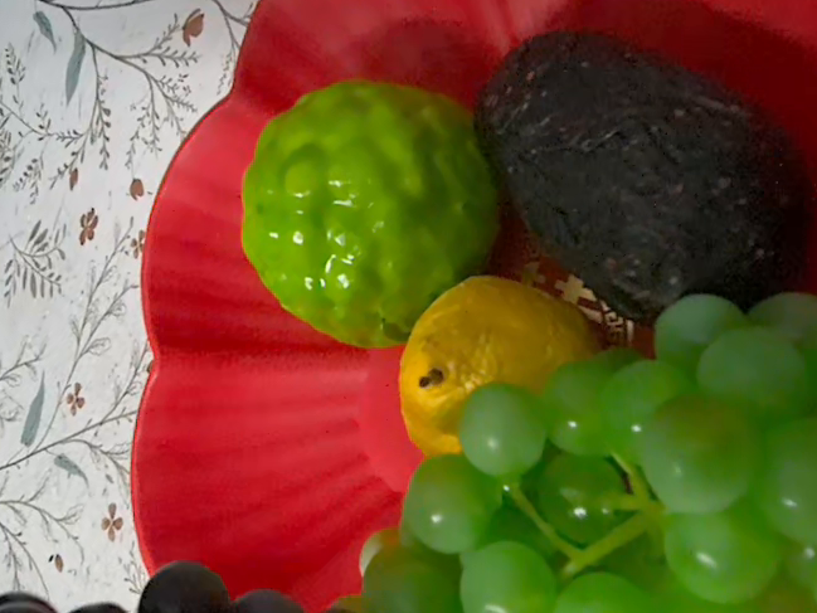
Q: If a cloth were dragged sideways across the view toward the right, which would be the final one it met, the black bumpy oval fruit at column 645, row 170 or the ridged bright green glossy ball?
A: the black bumpy oval fruit
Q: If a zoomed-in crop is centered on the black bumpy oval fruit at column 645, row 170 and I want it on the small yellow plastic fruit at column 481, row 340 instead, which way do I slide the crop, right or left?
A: left
